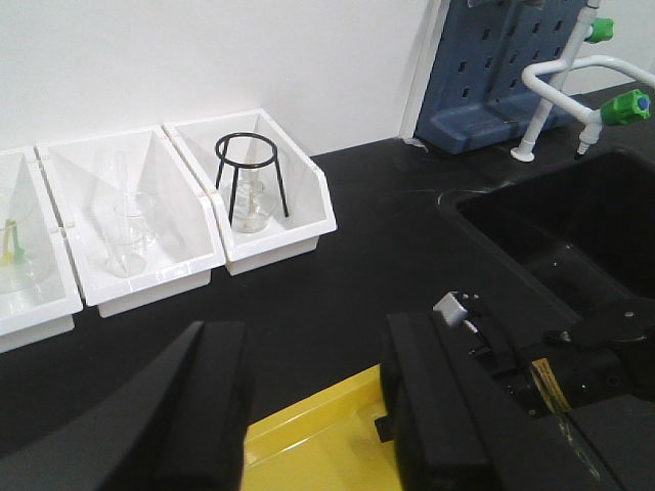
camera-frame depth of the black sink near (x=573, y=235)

44.5in.

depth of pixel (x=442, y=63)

35.2in.

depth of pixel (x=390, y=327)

4.3in.

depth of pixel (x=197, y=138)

28.5in.

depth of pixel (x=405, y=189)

33.6in.

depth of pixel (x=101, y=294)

20.9in.

